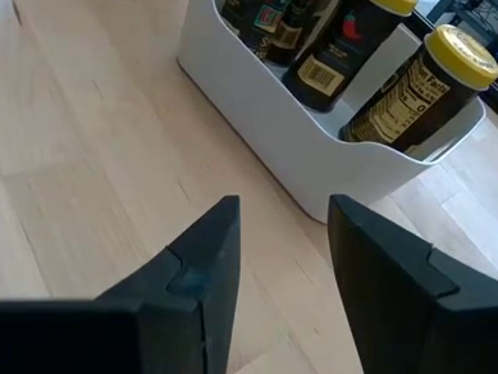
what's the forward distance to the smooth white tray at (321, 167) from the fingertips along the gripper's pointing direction Something like 12.6 centimetres.
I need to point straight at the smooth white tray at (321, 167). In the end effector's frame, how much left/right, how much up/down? The sideways and vertical offset from the gripper's axis to the smooth white tray at (321, 167) is 3.0 centimetres to the right and 4.3 centimetres down.
